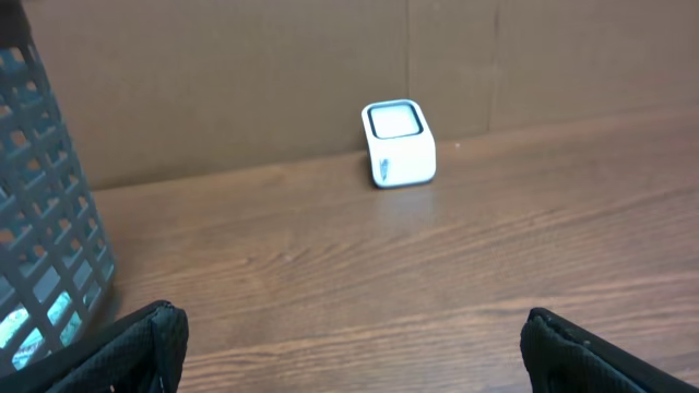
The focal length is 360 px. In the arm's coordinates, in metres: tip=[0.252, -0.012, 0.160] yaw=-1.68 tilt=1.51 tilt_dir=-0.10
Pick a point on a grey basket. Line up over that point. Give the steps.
Grey basket: at (57, 258)
Spot straight below the gripper: below the image
Offset right in the image: about -0.225 m
Offset up in the image: about 0.137 m
Image right, in the arm's axes = (cos(yaw), sin(yaw)) = (cos(-1.68), sin(-1.68)) = (-0.109, -0.994)
Image up, in the arm's axes = (-sin(yaw), cos(yaw)) = (0.994, -0.109)
Move = offset right * image right + offset up * image up = -0.225 * (-0.109, -0.994) + 0.137 * (0.994, -0.109) = (0.161, 0.209) m
Target = tip + move = (0.252, -0.012) + (0.161, 0.209) = (0.413, 0.197) m
Length of the move = sqrt(0.161^2 + 0.209^2) = 0.264 m
Lined up to begin with (within 0.02 m)? 0.264 >= 0.02, so no
